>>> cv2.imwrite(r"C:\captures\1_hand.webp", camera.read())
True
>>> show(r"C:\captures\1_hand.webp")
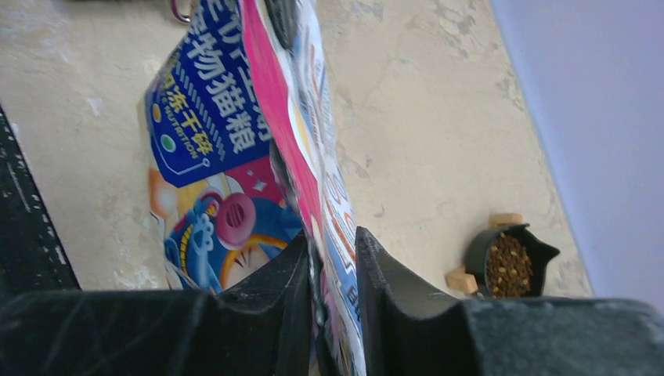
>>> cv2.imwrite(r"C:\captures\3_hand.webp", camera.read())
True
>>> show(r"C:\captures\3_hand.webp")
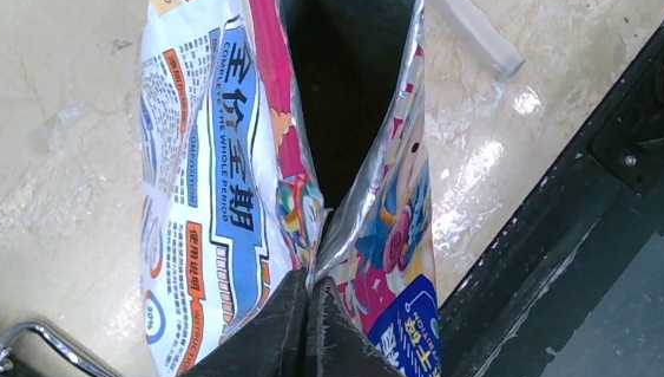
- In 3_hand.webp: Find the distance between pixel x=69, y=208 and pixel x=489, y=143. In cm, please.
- 35.5 centimetres
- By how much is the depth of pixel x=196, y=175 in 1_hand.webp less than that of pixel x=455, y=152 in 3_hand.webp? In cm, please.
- 23.4 centimetres
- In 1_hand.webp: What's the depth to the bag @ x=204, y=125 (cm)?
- 19.1 centimetres
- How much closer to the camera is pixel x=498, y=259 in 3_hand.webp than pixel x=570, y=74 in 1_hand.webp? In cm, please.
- 12.1 centimetres
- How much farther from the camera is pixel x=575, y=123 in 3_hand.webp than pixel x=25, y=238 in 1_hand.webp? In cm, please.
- 14.4 centimetres
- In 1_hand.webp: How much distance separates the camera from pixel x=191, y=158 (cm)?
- 20.4 centimetres
